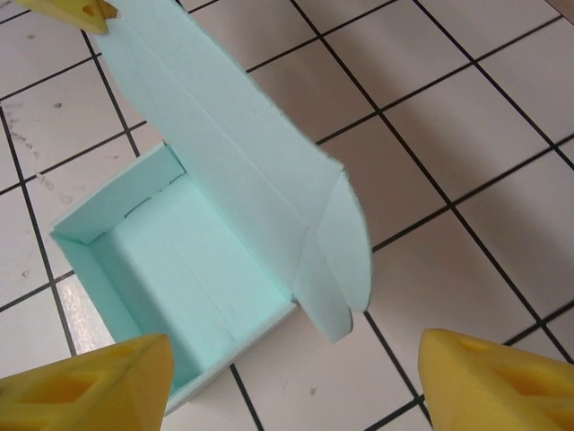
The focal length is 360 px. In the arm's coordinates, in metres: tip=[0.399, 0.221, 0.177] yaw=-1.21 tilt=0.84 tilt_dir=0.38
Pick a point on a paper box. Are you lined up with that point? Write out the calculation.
Paper box: at (152, 241)
Where the gripper would land, going straight down: (299, 356)
Gap right in the image ≈ -0.114 m
Gap up in the image ≈ 0.086 m
Image right, in the arm's axes = (cos(yaw), sin(yaw)) = (cos(-1.21), sin(-1.21)) = (0.353, -0.936)
Image up, in the arm's axes = (-sin(yaw), cos(yaw)) = (0.936, 0.353)
Move = gap right · image right + gap up · image up = -0.114 · (0.353, -0.936) + 0.086 · (0.936, 0.353) = (0.040, 0.137) m
Goal = tip + move = (0.399, 0.221) + (0.040, 0.137) = (0.439, 0.358) m
Distance to move = √(0.040² + 0.137²) = 0.143 m
Lined up (within 0.02 m)? 0.143 ≥ 0.02, so no
